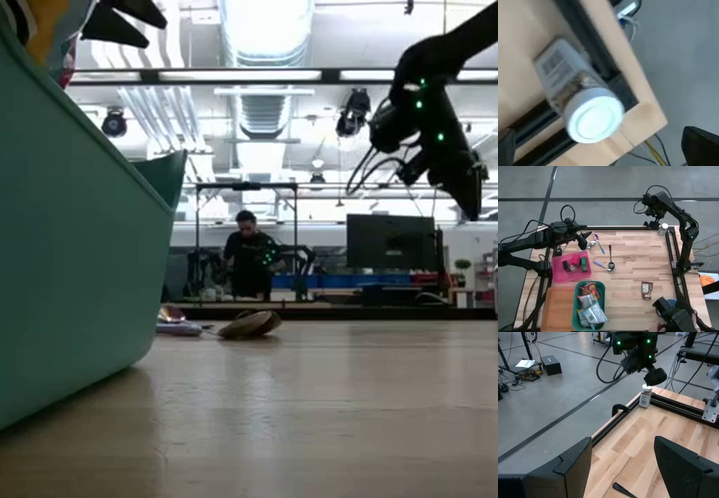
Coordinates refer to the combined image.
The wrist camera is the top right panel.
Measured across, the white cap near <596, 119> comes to 4.4 cm.
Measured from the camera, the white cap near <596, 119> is 18.6 cm away.
